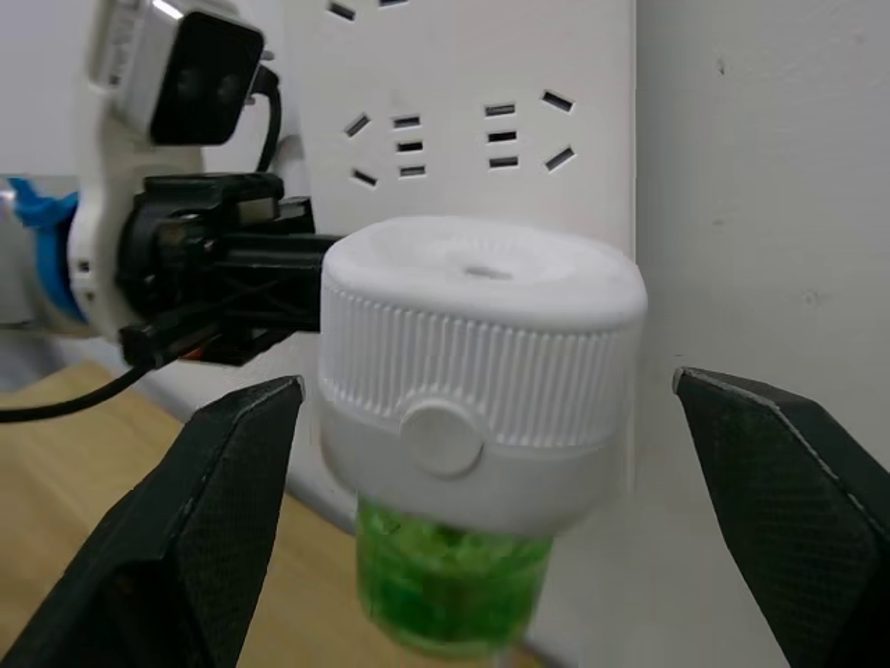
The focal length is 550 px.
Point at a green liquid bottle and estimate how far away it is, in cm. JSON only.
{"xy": [445, 572], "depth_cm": 9.9}
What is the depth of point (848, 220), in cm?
14.3
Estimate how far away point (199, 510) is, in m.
0.063
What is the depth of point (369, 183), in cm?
16.8
